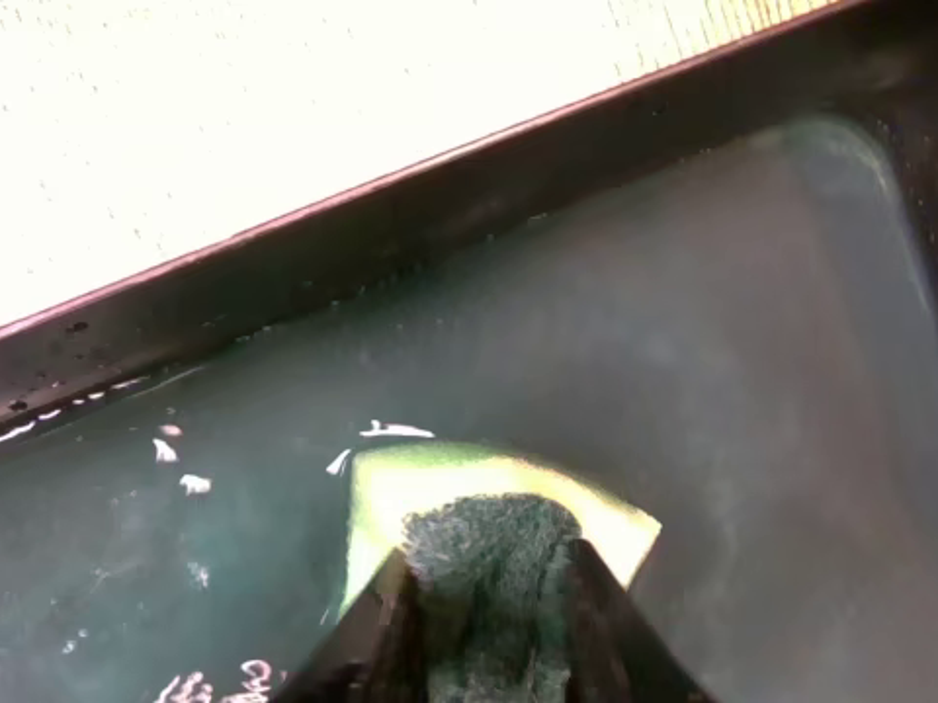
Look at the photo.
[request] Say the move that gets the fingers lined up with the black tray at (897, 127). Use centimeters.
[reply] 8.0 cm to the right; 5.8 cm up
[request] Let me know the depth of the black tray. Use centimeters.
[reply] 12.4 cm
